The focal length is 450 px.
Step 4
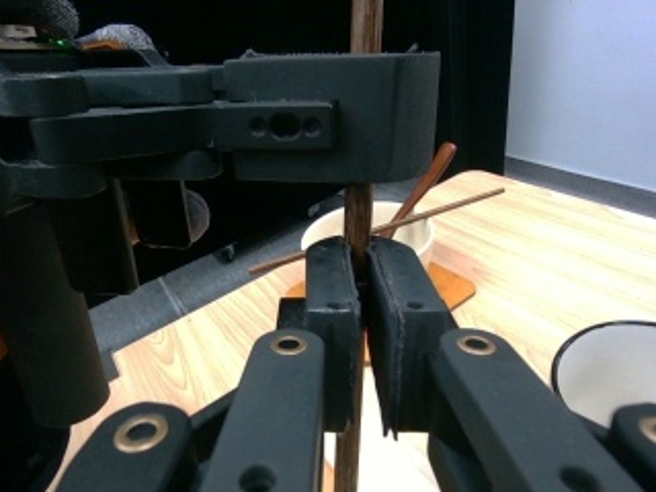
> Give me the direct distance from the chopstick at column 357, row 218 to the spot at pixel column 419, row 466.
0.23m
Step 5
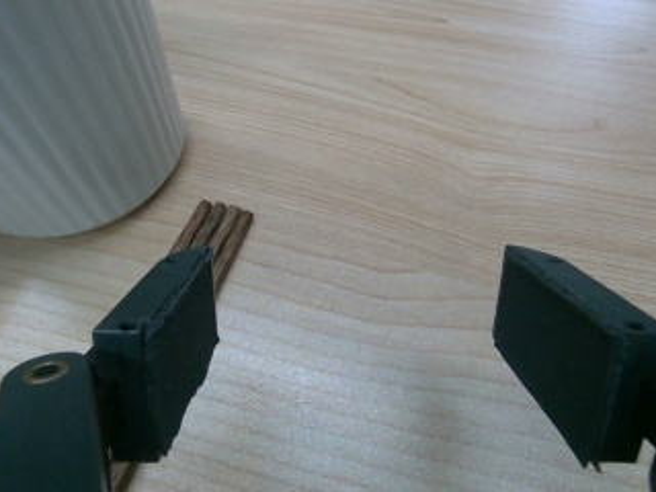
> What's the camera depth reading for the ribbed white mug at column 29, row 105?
0.11m
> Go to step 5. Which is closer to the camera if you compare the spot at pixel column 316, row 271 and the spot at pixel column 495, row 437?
The spot at pixel column 495, row 437
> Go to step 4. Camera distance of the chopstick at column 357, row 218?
0.12m
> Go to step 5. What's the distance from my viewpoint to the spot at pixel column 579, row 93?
0.20m
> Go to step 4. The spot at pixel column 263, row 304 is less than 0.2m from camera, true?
No
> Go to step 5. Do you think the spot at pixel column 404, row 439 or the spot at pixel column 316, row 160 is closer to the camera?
The spot at pixel column 404, row 439
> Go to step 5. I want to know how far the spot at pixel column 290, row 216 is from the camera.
0.16m
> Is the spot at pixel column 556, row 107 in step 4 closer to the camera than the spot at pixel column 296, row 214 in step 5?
No
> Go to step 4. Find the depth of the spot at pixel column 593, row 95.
1.45m
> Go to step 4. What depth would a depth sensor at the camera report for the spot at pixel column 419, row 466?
0.29m
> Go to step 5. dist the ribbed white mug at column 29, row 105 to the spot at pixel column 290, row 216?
0.08m
